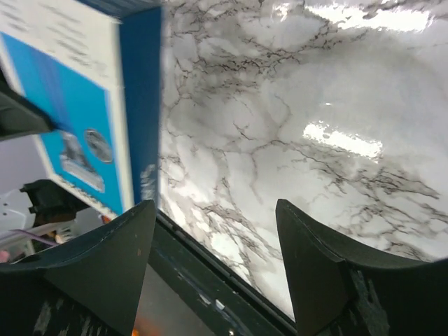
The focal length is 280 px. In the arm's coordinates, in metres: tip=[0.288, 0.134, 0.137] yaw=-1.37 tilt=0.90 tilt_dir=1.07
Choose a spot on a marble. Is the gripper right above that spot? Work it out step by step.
Marble: at (310, 103)
Going straight down, the gripper lands at: (320, 155)
Gap right in the picture: about -0.013 m
Gap up in the picture: about 0.043 m
Picture right, in the arm's axes = (cos(yaw), sin(yaw)) = (cos(-1.37), sin(-1.37)) = (0.199, -0.980)
Picture up, in the arm's axes = (-sin(yaw), cos(yaw)) = (0.980, 0.199)
Move = gap right * picture right + gap up * picture up = -0.013 * (0.199, -0.980) + 0.043 * (0.980, 0.199) = (0.040, 0.021) m
Goal = tip + move = (0.288, 0.134) + (0.040, 0.021) = (0.328, 0.155) m
Distance to move = sqrt(0.040^2 + 0.021^2) = 0.045 m
Lined up (within 0.02 m)? 0.045 >= 0.02, so no
